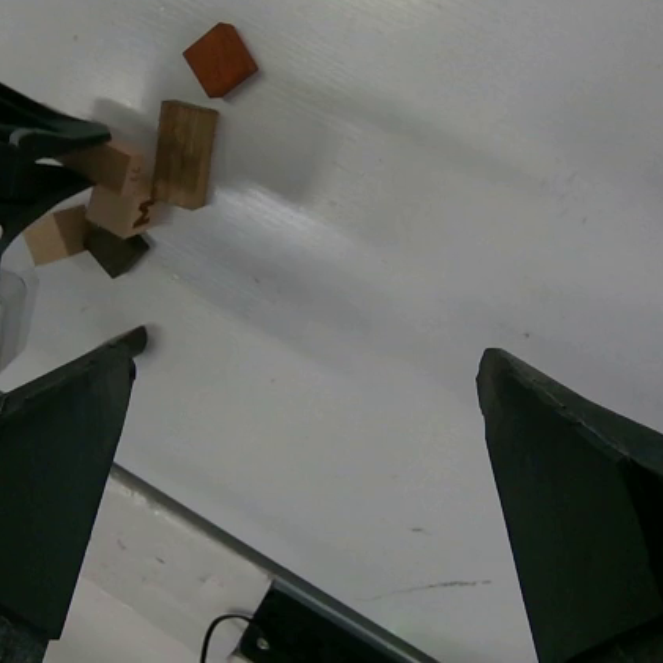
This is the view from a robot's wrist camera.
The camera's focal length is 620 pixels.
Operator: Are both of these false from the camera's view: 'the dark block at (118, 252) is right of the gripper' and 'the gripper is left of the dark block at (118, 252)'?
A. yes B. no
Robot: A
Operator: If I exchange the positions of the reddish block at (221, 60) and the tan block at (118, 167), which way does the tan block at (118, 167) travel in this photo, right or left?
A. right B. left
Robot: A
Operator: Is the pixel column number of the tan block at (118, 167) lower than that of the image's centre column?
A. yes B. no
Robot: A
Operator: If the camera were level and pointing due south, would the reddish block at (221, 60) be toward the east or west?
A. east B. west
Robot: A
